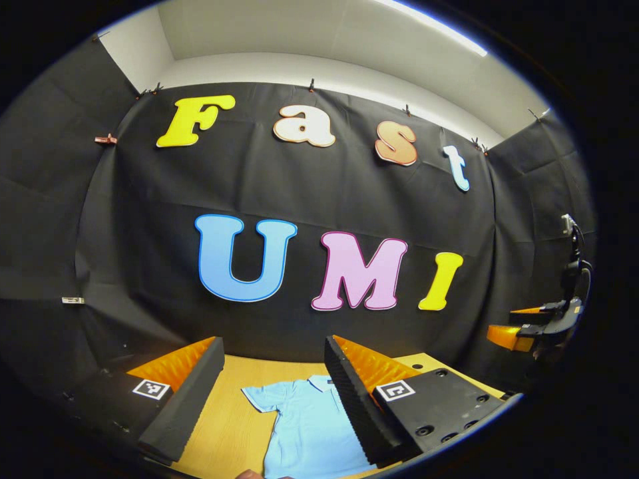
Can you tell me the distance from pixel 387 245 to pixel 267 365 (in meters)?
0.694

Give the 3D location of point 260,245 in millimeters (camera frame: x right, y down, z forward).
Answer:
(-180, 20, 643)

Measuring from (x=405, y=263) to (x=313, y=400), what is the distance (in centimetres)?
63.7

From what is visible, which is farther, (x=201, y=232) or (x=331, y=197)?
(x=331, y=197)

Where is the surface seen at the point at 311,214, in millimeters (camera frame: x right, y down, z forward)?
(-26, -91, 689)

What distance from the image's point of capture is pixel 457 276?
0.856 metres

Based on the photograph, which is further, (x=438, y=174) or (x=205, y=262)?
(x=438, y=174)

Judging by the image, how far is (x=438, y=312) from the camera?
0.844 m

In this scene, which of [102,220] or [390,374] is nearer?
[390,374]

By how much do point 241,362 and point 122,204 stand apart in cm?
82.1

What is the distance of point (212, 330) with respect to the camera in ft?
2.144

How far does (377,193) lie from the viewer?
2.453 feet

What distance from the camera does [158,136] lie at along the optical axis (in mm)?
535

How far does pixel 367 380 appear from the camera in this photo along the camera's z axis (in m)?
0.084

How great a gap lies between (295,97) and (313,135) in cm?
23.3

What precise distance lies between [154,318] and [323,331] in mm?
641

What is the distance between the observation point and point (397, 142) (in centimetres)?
78.6

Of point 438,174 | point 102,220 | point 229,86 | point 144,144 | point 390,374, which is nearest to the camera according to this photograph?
point 390,374

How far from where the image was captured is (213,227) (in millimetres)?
597

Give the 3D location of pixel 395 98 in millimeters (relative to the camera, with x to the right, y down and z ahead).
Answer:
(446, -835, 841)

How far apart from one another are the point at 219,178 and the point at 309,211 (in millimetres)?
312

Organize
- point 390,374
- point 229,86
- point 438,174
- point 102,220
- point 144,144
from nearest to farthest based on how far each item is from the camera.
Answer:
point 390,374
point 102,220
point 144,144
point 229,86
point 438,174

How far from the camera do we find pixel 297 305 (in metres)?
0.694
